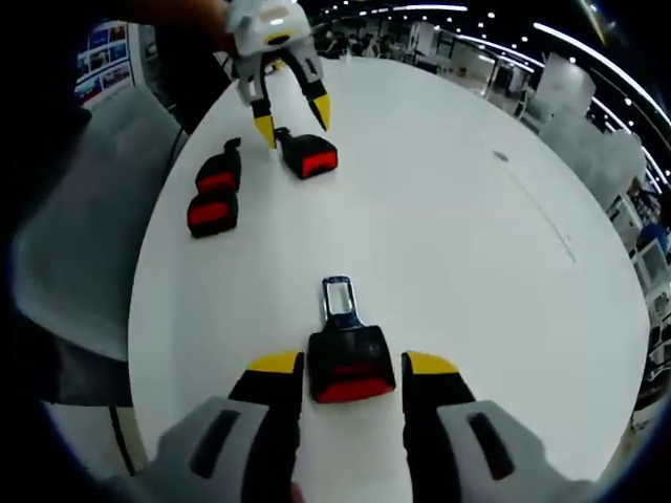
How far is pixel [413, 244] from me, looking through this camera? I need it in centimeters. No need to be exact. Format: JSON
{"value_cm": 20}
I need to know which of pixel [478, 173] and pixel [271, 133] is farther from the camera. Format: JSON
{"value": "pixel [478, 173]"}
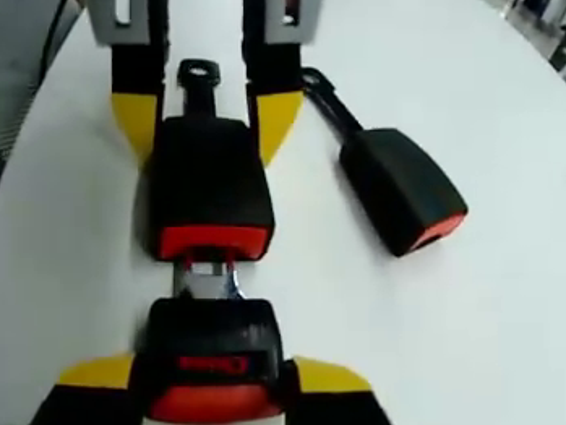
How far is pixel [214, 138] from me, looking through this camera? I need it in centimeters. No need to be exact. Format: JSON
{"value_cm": 16}
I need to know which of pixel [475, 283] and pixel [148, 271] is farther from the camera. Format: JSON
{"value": "pixel [475, 283]"}
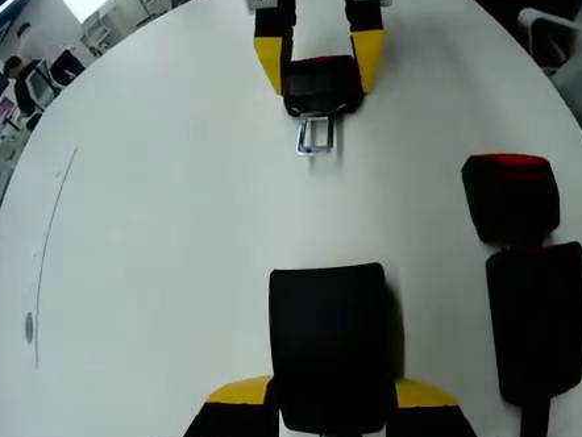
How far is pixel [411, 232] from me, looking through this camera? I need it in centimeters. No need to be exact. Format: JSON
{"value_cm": 14}
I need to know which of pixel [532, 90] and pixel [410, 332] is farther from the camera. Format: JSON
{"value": "pixel [532, 90]"}
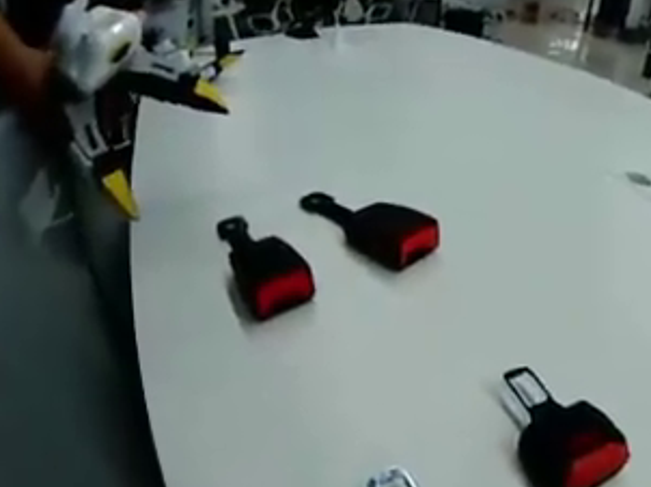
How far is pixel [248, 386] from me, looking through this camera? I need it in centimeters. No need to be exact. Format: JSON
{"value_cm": 28}
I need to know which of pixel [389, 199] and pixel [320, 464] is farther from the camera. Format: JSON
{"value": "pixel [389, 199]"}
